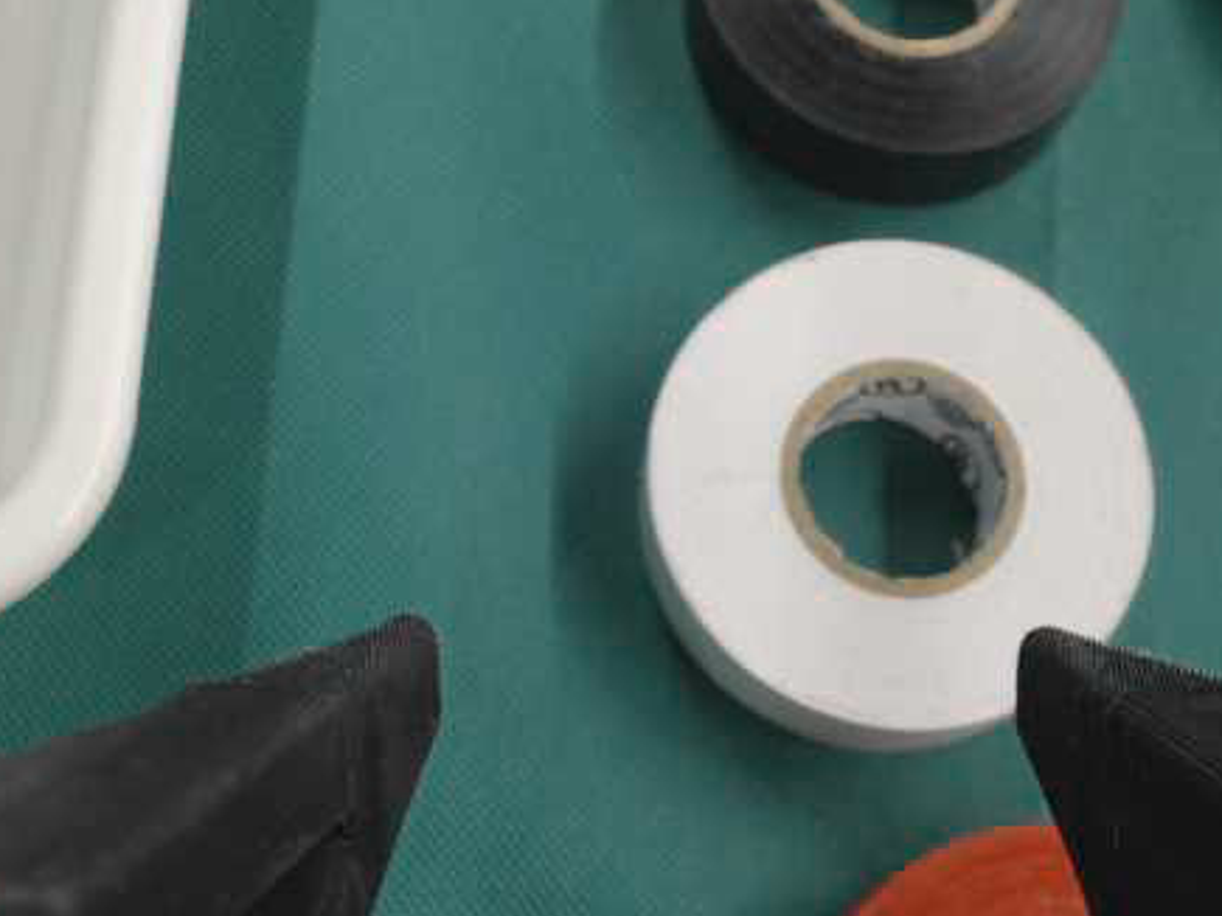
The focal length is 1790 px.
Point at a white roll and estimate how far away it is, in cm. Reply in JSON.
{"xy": [903, 332], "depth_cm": 27.1}
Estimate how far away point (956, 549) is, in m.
0.28
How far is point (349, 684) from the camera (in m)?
0.14
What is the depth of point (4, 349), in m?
0.27
